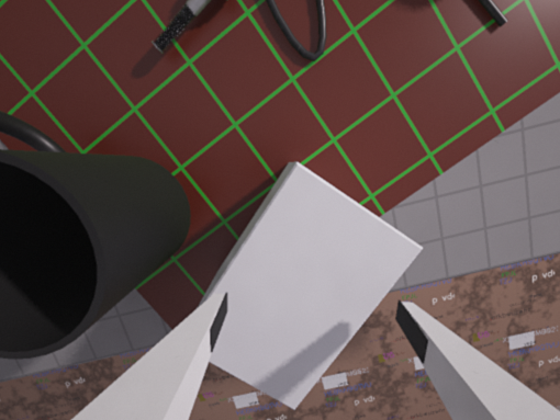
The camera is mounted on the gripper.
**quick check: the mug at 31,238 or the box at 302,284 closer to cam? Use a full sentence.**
Of the mug at 31,238 and the box at 302,284, nearest the camera position is the box.

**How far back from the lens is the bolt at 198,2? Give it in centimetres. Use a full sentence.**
Relative to the camera, the bolt at 198,2 sits at a depth of 16.6 centimetres.

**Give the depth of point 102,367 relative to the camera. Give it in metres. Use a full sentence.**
From where the picture was taken, point 102,367 is about 0.969 metres away.

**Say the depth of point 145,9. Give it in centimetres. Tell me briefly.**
Point 145,9 lies at roughly 17.8 centimetres from the camera.

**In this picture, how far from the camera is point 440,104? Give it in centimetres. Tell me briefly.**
The distance from the camera to point 440,104 is 18.7 centimetres.

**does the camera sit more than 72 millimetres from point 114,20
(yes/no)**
yes

